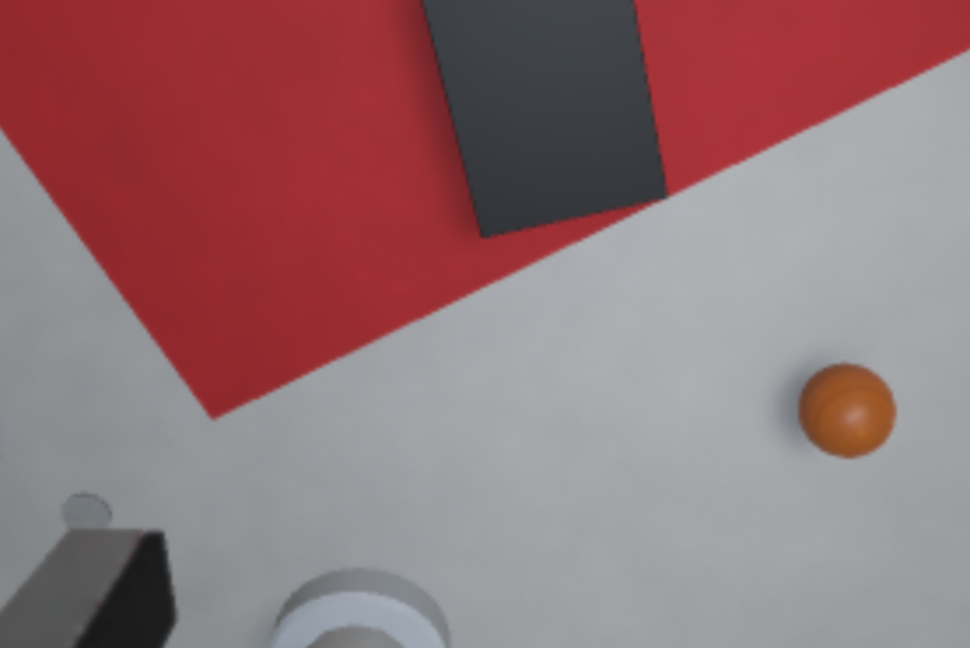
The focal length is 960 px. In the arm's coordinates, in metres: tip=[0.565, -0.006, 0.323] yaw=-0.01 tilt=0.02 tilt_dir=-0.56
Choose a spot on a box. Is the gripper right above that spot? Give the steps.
Box: at (548, 82)
Where the gripper would land: (535, 71)
Gap right in the picture ≈ 0.004 m
Gap up in the picture ≈ -0.004 m
Picture right, in the arm's axes = (cos(yaw), sin(yaw)) = (cos(-0.01), sin(-0.01)) = (1.000, -0.010)
Picture up, in the arm's axes = (-sin(yaw), cos(yaw)) = (0.010, 1.000)
Move = gap right · picture right + gap up · picture up = 0.004 · (1.000, -0.010) + (-0.004) · (0.010, 1.000) = (0.004, -0.004) m
Goal = tip + move = (0.565, -0.006) + (0.004, -0.004) = (0.569, -0.010) m
Distance to move = √(0.004² + (-0.004)²) = 0.006 m
Lined up (within 0.02 m)? 0.006 < 0.02, so yes
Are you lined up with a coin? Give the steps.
Coin: at (85, 513)
Where the gripper would land: (535, 71)
Gap right in the picture ≈ -0.214 m
Gap up in the picture ≈ -0.212 m
Picture right, in the arm's axes = (cos(yaw), sin(yaw)) = (cos(-0.01), sin(-0.01)) = (1.000, -0.010)
Picture up, in the arm's axes = (-sin(yaw), cos(yaw)) = (0.010, 1.000)
Move = gap right · picture right + gap up · picture up = -0.214 · (1.000, -0.010) + (-0.212) · (0.010, 1.000) = (-0.216, -0.210) m
Goal = tip + move = (0.565, -0.006) + (-0.216, -0.210) = (0.349, -0.216) m
Distance to move = √((-0.216)² + (-0.210)²) = 0.301 m
Lined up (within 0.02 m)? 0.301 ≥ 0.02, so no
